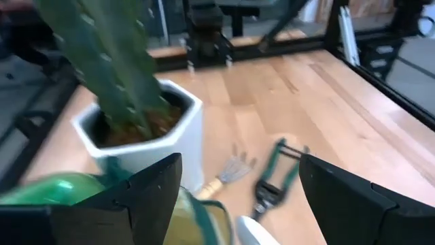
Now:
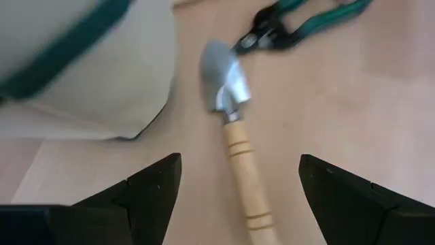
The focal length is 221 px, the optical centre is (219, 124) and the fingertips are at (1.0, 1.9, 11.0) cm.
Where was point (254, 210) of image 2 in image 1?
out of view
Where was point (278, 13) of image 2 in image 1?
[262, 183]
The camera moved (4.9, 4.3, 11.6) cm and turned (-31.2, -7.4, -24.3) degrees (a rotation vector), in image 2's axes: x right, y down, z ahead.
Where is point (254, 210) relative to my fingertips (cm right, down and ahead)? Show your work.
In image 1: out of view, so can't triangulate
Depth by eye ≈ 15.3 cm
Right of the camera = (x − centre x) × depth / focal length = (254 − 219) × 15.3 / 221 = 2.4 cm
Down from the camera = (y − centre y) × depth / focal length = (210 − 124) × 15.3 / 221 = 6.0 cm
Offset = (right, down, depth) − fingertips = (2.4, 6.0, 15.3) − (1.0, 1.9, 11.0) = (1.4, 4.1, 4.3) cm
Is that point where the fingertips would close? no
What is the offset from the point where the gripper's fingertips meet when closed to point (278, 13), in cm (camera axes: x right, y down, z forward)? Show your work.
In image 1: (262, 183)
Lens distortion: small
Without the rotation = (262, 183) rotated by (31.2, 7.4, 24.3) degrees = (288, 82)
Parallax in y = 82 − 13 = 69 px
Pixels from centre = 82 − 124 = -42 px
Depth = (focal length × move down − pixels from centre × move ahead) / parallax = (221 × 4.3 − (-42) × 11.6) / 69 = (950.3 − (-487.2)) / 69 = 1437.5 / 69 = 20.8 cm
Right of the camera = (x − centre x) × depth / focal length = (278 − 219) × 20.8 / 221 = 5.6 cm
Down from the camera = (y − centre y) × depth / focal length = (13 − 124) × 20.8 / 221 = -10.4 cm
Offset = (right, down, depth) − fingertips = (5.6, -10.4, 20.8) − (1.0, 1.9, 11.0) = (4.6, -12.3, 9.8) cm
Is that point where the fingertips would close? no
